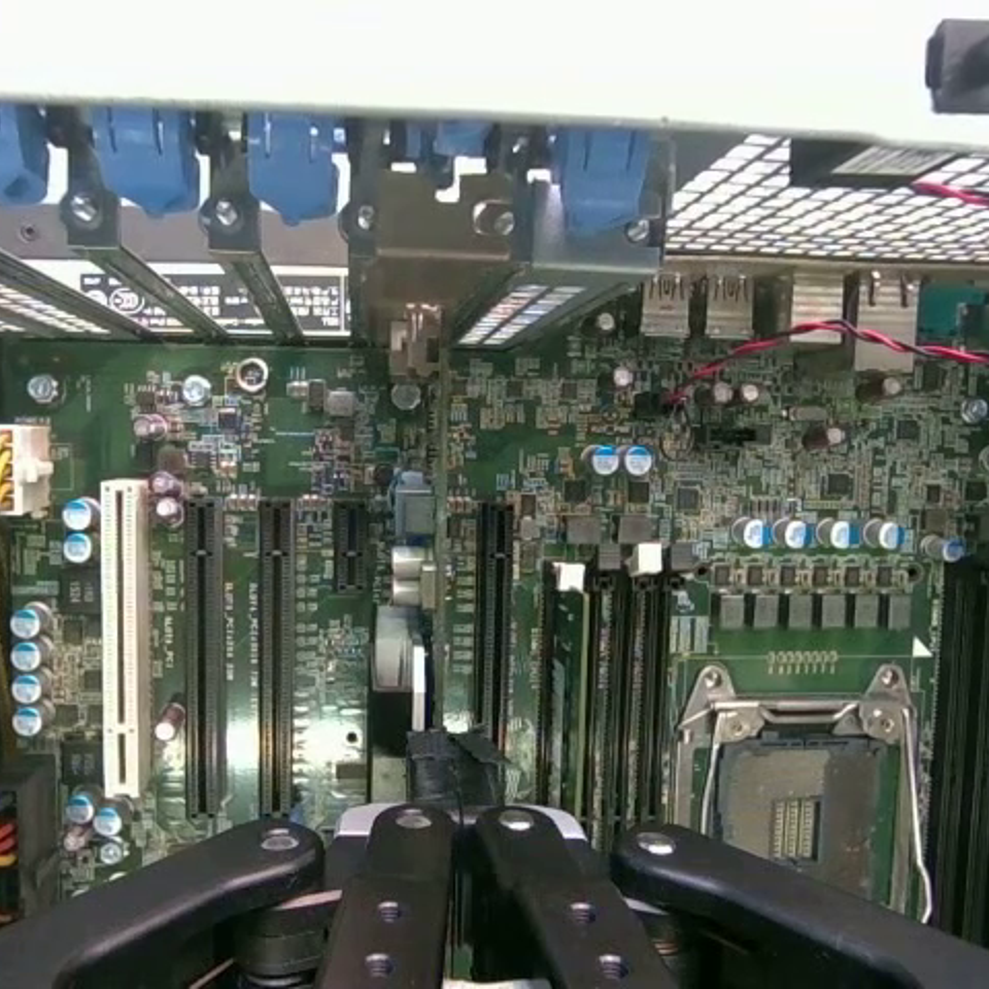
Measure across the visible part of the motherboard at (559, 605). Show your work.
Actual size ≈ 27.3 cm
Edge pixels: (14, 592), (943, 615)
Size in pixels = √((943 - 14)² + (615 - 592)²) = 929 px
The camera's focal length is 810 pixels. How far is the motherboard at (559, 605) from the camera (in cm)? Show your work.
Distance = focal length × actual size / size in pixels = 810 × 27.3 / 929 = 23.8 cm
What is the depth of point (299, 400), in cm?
22.7
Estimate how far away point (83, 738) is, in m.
0.23
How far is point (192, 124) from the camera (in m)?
0.11
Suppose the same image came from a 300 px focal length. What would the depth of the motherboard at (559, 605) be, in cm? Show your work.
Distance = focal length × actual size / size in pixels = 300 × 27.3 / 929 = 8.8 cm
